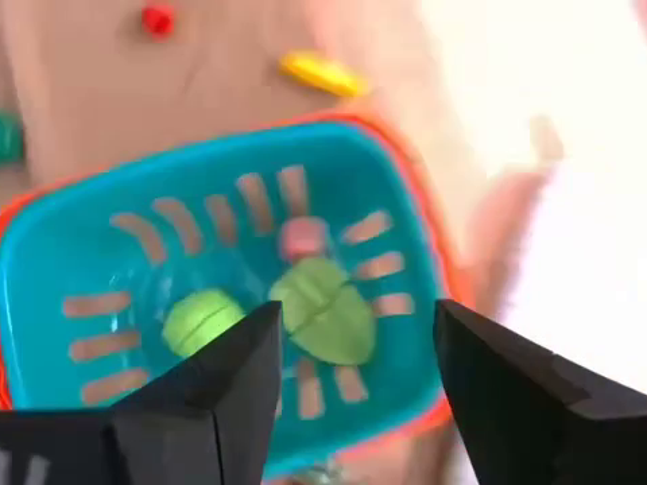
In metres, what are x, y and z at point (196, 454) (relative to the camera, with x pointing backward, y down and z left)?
(-0.052, 0.026, 0.015)

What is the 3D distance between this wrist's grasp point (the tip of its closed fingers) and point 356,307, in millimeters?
170

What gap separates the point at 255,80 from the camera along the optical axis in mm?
339

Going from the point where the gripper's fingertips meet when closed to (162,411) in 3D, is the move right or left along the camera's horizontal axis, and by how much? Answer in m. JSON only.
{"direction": "left", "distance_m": 0.031}

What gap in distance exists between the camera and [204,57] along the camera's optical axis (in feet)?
1.116

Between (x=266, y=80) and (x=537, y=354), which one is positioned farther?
(x=266, y=80)

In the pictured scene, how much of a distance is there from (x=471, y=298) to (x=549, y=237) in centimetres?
6.7

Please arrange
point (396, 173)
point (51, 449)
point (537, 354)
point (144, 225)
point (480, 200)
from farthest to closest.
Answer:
point (480, 200), point (144, 225), point (396, 173), point (537, 354), point (51, 449)

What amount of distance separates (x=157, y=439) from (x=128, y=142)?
32.8 centimetres

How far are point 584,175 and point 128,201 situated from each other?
300 mm

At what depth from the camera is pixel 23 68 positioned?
0.333m

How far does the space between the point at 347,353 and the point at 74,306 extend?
0.565ft

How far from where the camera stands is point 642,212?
0.989ft

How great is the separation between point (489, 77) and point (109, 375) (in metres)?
0.355

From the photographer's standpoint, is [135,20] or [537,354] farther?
[135,20]

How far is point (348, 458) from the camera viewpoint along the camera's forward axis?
30.0 centimetres

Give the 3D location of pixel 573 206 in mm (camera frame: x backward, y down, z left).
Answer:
(-301, -25, -173)

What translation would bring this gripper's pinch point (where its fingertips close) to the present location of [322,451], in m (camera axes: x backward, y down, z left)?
(-0.100, 0.082, 0.011)

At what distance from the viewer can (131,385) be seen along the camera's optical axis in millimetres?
301

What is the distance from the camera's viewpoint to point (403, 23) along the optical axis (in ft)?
1.151

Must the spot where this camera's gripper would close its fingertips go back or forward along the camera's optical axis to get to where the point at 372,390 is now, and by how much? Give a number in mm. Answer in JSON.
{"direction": "forward", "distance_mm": 129}

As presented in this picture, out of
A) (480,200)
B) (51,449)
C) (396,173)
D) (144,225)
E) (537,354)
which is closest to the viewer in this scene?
(51,449)

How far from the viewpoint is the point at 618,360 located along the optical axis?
0.290 meters

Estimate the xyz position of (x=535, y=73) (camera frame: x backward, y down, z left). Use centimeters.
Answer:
(-34.7, -13.5, -16.9)

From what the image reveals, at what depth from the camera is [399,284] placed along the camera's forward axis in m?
0.273

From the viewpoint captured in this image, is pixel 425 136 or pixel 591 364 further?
pixel 425 136

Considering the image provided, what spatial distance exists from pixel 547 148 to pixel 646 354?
0.161 m
